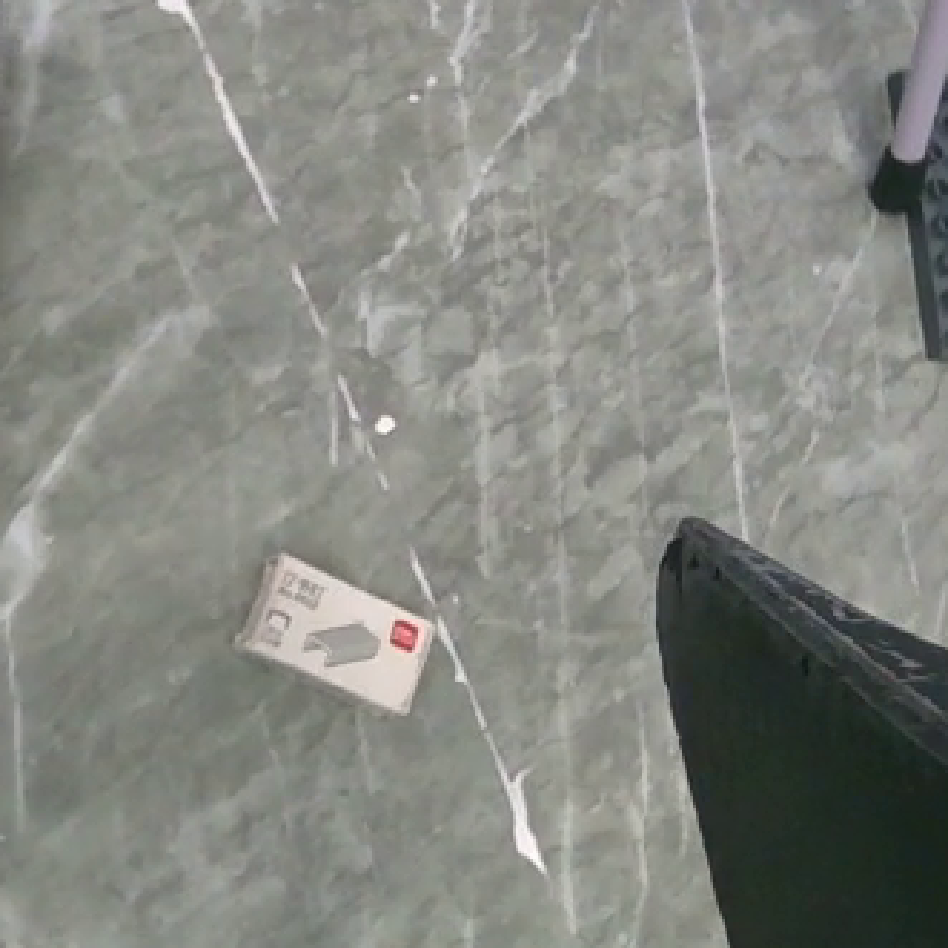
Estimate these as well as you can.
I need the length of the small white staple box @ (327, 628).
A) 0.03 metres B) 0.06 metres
B
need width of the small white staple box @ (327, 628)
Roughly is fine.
0.03 metres
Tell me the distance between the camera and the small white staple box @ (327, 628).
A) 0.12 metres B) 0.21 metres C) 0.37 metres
C
